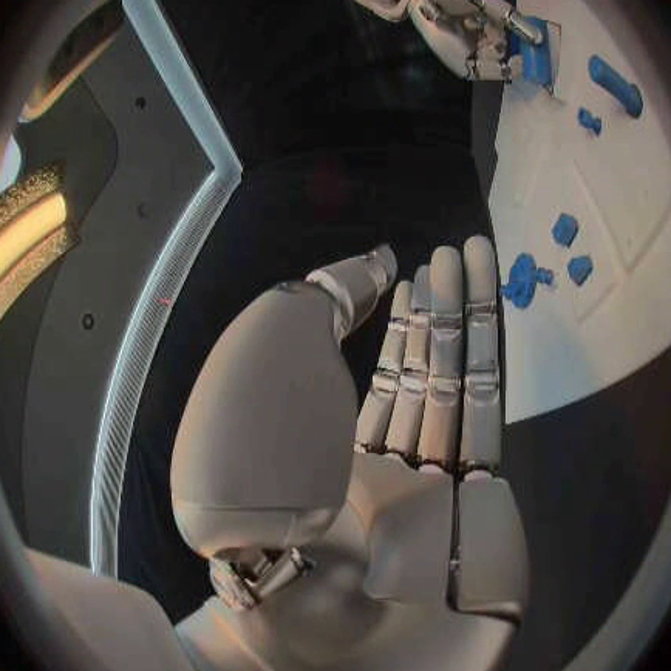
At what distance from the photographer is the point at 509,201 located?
0.236m

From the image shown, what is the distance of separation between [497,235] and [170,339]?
5.236 feet

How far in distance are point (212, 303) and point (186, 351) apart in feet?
0.874

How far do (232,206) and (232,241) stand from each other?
408mm

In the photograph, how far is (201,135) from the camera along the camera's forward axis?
1265 mm

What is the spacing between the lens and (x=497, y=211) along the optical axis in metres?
0.293

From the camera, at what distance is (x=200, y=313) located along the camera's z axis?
104.9 centimetres

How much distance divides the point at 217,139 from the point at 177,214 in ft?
2.279

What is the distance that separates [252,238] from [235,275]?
0.194 meters

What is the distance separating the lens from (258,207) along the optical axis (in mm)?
1161

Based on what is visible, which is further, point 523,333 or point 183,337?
point 183,337

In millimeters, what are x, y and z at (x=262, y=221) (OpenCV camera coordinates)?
(-418, -513, 1081)

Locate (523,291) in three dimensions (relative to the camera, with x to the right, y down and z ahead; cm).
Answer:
(23.3, -4.3, 19.5)

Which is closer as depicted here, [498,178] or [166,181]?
[498,178]

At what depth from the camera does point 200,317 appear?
3.393ft

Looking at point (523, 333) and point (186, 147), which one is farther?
point (186, 147)

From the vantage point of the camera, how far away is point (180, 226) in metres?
1.210

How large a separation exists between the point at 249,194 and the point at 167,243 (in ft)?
2.191

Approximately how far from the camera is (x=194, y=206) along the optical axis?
4.188ft

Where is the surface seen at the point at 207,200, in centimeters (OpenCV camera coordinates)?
(-101.7, -85.2, 135.3)

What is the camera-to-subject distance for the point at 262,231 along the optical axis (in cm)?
104.7
